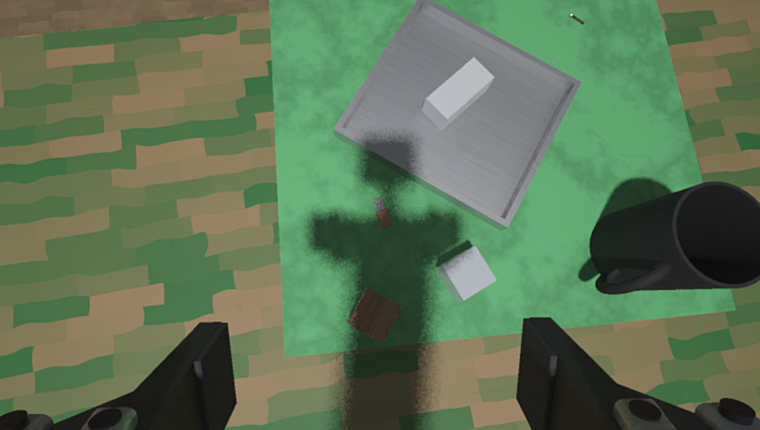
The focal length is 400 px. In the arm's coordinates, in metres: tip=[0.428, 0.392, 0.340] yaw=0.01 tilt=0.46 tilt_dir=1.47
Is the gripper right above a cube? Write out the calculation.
Cube: at (374, 315)
Going straight down, the gripper lands at: (360, 316)
Gap right in the picture ≈ 0.012 m
Gap up in the picture ≈ 0.001 m
Picture right, in the arm's axes = (cos(yaw), sin(yaw)) = (cos(0.01), sin(0.01)) = (1.000, 0.010)
Picture up, in the arm's axes = (-sin(yaw), cos(yaw)) = (-0.010, 1.000)
Move = gap right × picture right + gap up × picture up = 0.012 × (1.000, 0.010) + 0.001 × (-0.010, 1.000) = (0.012, 0.001) m
New position = tip + move = (0.428, 0.392) + (0.012, 0.001) = (0.440, 0.393) m
Length of the move = √(0.012² + 0.001²) = 0.012 m
Lined up (within 0.02 m)? 0.012 < 0.02, so yes
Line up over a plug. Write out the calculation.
Plug: at (383, 214)
Going straight down, the gripper lands at: (360, 316)
Gap right in the picture ≈ 0.024 m
Gap up in the picture ≈ 0.097 m
Picture right, in the arm's axes = (cos(yaw), sin(yaw)) = (cos(0.01), sin(0.01)) = (1.000, 0.010)
Picture up, in the arm's axes = (-sin(yaw), cos(yaw)) = (-0.010, 1.000)
Move = gap right × picture right + gap up × picture up = 0.024 × (1.000, 0.010) + 0.097 × (-0.010, 1.000) = (0.023, 0.097) m
New position = tip + move = (0.428, 0.392) + (0.023, 0.097) = (0.451, 0.489) m
Length of the move = √(0.023² + 0.097²) = 0.100 m
Lined up to begin with (within 0.02 m)? 0.100 ≥ 0.02, so no
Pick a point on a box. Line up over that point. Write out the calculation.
Box: at (457, 93)
Going straight down, the gripper lands at: (360, 316)
Gap right in the picture ≈ 0.099 m
Gap up in the picture ≈ 0.215 m
Picture right, in the arm's axes = (cos(yaw), sin(yaw)) = (cos(0.01), sin(0.01)) = (1.000, 0.010)
Picture up, in the arm's axes = (-sin(yaw), cos(yaw)) = (-0.010, 1.000)
Move = gap right × picture right + gap up × picture up = 0.099 × (1.000, 0.010) + 0.215 × (-0.010, 1.000) = (0.097, 0.216) m
New position = tip + move = (0.428, 0.392) + (0.097, 0.216) = (0.525, 0.608) m
Length of the move = √(0.097² + 0.216²) = 0.237 m
Lined up to begin with (within 0.02 m)? 0.237 ≥ 0.02, so no
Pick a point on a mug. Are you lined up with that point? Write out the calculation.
Mug: at (703, 236)
Going straight down, the gripper lands at: (360, 316)
Gap right in the picture ≈ 0.316 m
Gap up in the picture ≈ 0.067 m
Picture right, in the arm's axes = (cos(yaw), sin(yaw)) = (cos(0.01), sin(0.01)) = (1.000, 0.010)
Picture up, in the arm's axes = (-sin(yaw), cos(yaw)) = (-0.010, 1.000)
Move = gap right × picture right + gap up × picture up = 0.316 × (1.000, 0.010) + 0.067 × (-0.010, 1.000) = (0.315, 0.070) m
New position = tip + move = (0.428, 0.392) + (0.315, 0.070) = (0.743, 0.462) m
Length of the move = √(0.315² + 0.070²) = 0.323 m
Lined up (within 0.02 m)? 0.323 ≥ 0.02, so no
